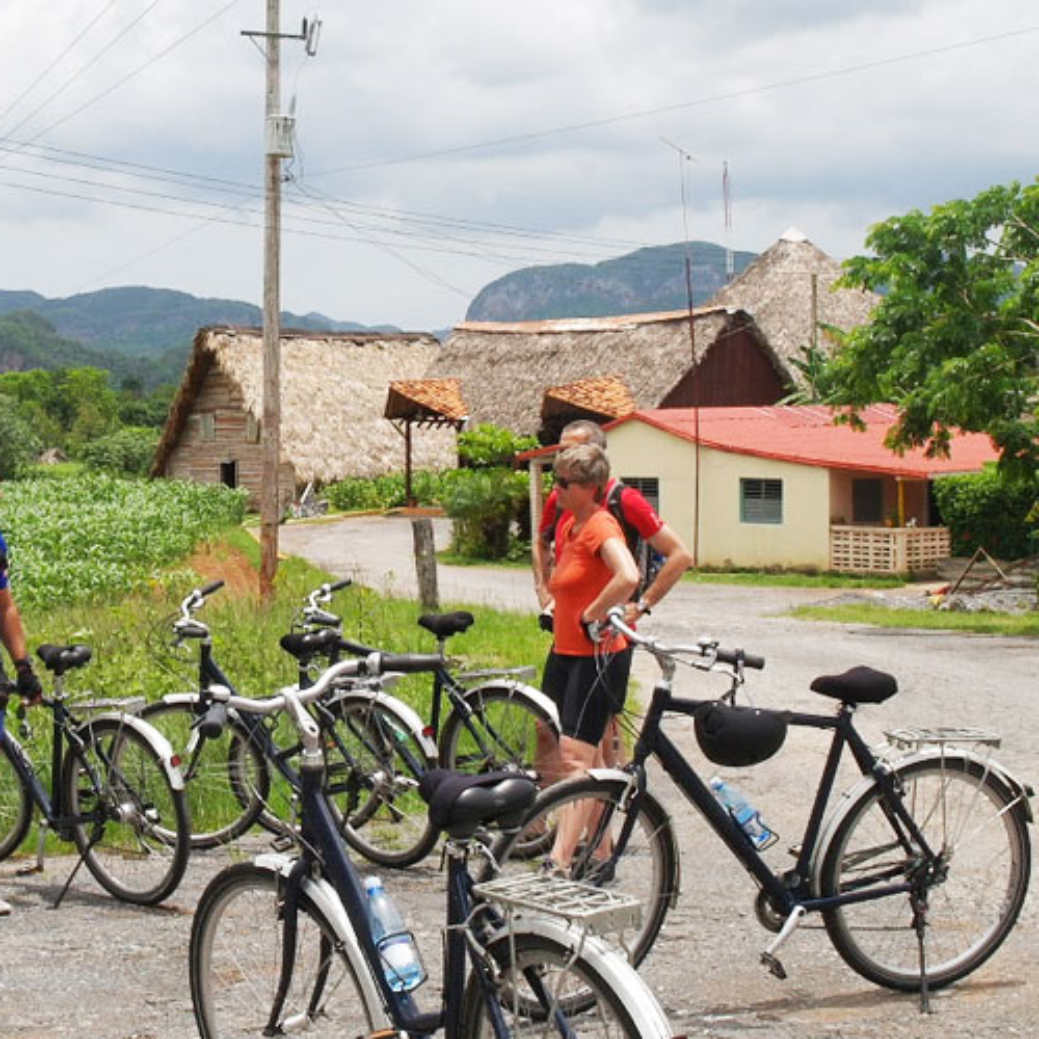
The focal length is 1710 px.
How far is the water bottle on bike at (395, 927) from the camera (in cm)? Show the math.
Opposite edges: (371, 876), (408, 992)
Physical size ≈ 28.1 cm
Size in pixels = √((408 - 371)² + (992 - 876)²) = 122 px
Depth = focal length × physical size / size in pixels = 1710 × 28.1 / 122 = 393.9 cm
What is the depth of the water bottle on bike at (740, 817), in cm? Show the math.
Opposite edges: (714, 776), (772, 848)
Physical size ≈ 28.8 cm
Size in pixels = √((772 - 714)² + (848 - 776)²) = 92 px
Depth = focal length × physical size / size in pixels = 1710 × 28.8 / 92 = 535.3 cm
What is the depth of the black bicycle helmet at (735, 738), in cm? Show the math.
Opposite edges: (693, 727), (785, 741)
Physical size ≈ 27.6 cm
Size in pixels = √((785 - 693)² + (741 - 727)²) = 93 px
Depth = focal length × physical size / size in pixels = 1710 × 27.6 / 93 = 507.5 cm
